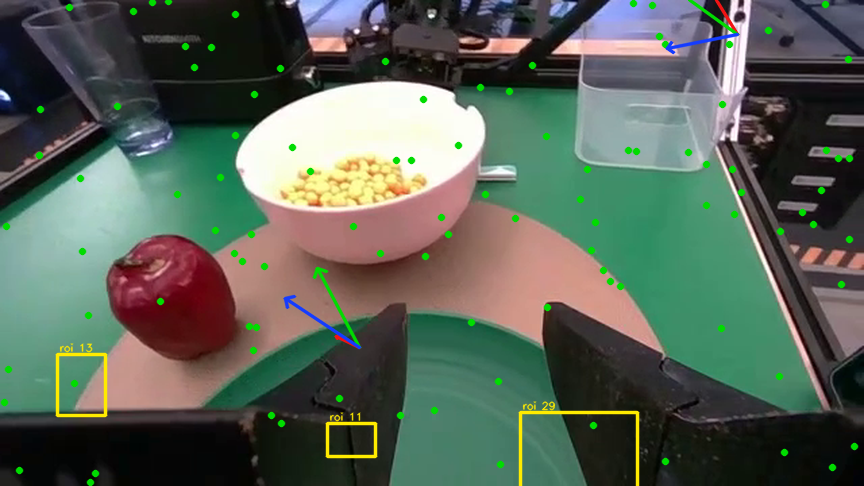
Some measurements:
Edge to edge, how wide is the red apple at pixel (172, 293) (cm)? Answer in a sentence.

The width of the red apple at pixel (172, 293) is 8.5 cm.

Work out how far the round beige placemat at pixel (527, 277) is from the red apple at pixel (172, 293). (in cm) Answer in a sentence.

The distance from the round beige placemat at pixel (527, 277) to the red apple at pixel (172, 293) is 24.1 cm.

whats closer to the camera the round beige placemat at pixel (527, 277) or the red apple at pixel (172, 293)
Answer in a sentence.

Of the round beige placemat at pixel (527, 277) and the red apple at pixel (172, 293), the lower depth value goes to the red apple.

